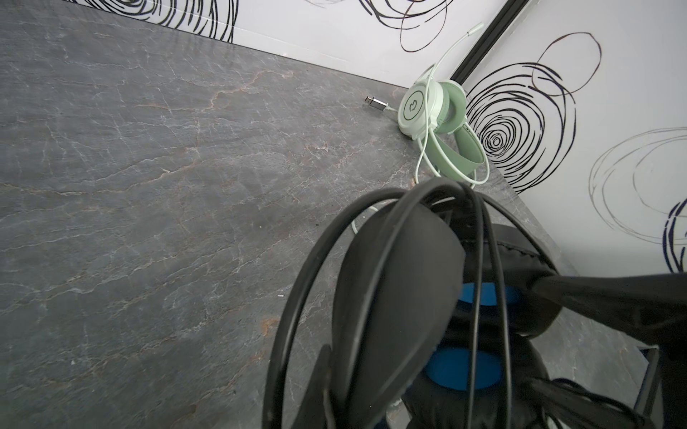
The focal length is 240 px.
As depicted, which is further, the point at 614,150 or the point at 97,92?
the point at 614,150

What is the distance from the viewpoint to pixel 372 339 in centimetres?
6.6

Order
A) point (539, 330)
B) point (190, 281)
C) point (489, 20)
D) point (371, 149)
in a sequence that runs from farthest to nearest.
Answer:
point (489, 20), point (371, 149), point (190, 281), point (539, 330)

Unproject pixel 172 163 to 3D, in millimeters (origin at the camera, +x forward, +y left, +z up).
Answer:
(250, 176, 54)

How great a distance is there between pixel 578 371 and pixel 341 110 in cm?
53.1

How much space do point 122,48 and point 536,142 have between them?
2.669 feet

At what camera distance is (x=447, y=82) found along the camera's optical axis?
0.48 metres

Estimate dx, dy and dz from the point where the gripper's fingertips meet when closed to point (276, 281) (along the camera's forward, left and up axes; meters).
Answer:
(0.138, 0.062, -0.007)

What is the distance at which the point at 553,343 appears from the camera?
35.4cm

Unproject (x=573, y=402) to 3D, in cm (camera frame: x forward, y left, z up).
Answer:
(11.8, -11.4, -8.5)

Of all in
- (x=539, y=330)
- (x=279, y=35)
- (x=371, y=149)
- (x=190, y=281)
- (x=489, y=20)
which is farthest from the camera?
(x=489, y=20)

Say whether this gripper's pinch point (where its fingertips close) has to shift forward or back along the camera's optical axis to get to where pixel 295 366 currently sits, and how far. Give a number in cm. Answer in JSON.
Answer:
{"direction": "forward", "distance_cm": 10.8}

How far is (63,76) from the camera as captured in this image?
250mm

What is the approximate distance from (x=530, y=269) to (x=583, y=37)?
0.67 m

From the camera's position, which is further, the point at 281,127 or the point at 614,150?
the point at 614,150

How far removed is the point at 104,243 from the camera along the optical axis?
0.19 meters

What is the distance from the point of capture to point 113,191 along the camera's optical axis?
0.700ft

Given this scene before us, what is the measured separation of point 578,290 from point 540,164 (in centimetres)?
59.8

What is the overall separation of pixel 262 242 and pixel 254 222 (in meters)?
0.02

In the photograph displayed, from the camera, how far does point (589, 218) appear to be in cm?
52.6

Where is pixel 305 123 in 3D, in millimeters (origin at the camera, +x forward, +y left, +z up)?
(379, 57, 141)

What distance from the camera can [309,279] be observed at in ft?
0.30

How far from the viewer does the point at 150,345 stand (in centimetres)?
17.1

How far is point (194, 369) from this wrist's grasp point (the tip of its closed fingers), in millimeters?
143

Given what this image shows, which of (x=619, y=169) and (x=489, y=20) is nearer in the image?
(x=619, y=169)

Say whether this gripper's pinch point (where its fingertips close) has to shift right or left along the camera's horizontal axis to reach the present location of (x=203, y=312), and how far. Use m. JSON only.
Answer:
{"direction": "left", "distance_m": 0.111}

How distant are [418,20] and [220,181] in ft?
1.88
